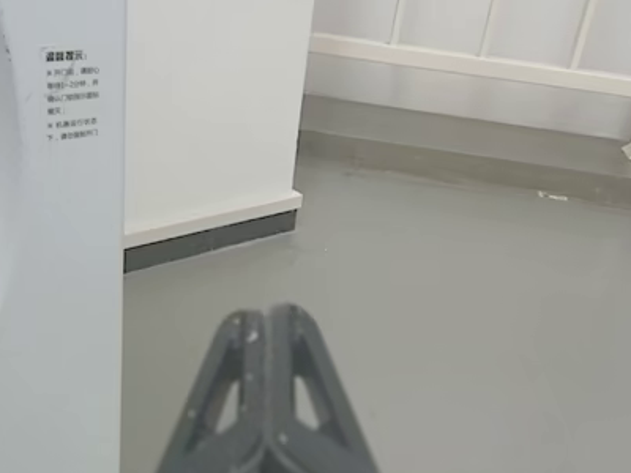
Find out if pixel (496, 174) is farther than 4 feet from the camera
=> yes
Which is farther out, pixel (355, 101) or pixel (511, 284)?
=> pixel (355, 101)
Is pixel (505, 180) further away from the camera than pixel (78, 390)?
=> yes
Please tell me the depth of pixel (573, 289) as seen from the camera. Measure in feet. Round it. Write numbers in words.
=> four feet
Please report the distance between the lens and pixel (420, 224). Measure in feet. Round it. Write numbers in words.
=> five feet
